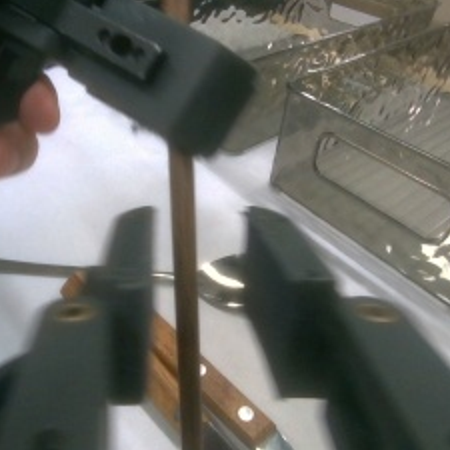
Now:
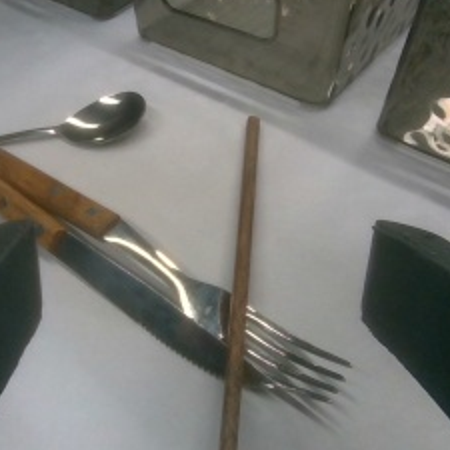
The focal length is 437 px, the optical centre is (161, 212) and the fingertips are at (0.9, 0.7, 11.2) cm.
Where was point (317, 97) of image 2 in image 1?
out of view
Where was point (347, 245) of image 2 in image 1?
out of view
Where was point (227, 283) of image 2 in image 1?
out of view
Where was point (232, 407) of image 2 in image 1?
out of view
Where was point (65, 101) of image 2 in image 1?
[199, 243]
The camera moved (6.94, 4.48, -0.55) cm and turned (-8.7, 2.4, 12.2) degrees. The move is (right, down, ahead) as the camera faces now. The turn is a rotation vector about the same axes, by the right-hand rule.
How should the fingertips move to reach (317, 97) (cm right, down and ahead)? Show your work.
Match in image 1: out of view, so can't triangulate
Depth ≈ 24.0 cm
Right of the camera = (x - centre x) · depth / focal length = (317 - 161) · 24.0 / 437 = 8.6 cm
Down from the camera = (y - centre y) · depth / focal length = (97 - 212) · 24.0 / 437 = -6.3 cm
Offset = (right, down, depth) - fingertips = (8.6, -6.3, 24.0) - (0.9, 0.7, 11.2) = (7.7, -7.0, 12.8) cm
Is that point where the fingertips would close? no
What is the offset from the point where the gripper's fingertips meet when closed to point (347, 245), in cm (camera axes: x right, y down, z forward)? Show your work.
Match in image 1: out of view, so can't triangulate
Depth ≈ 18.9 cm
Right of the camera = (x - centre x) · depth / focal length = (347 - 161) · 18.9 / 437 = 8.0 cm
Down from the camera = (y - centre y) · depth / focal length = (245 - 212) · 18.9 / 437 = 1.4 cm
Offset = (right, down, depth) - fingertips = (8.0, 1.4, 18.9) - (0.9, 0.7, 11.2) = (7.1, 0.7, 7.7) cm
Is that point where the fingertips would close? no
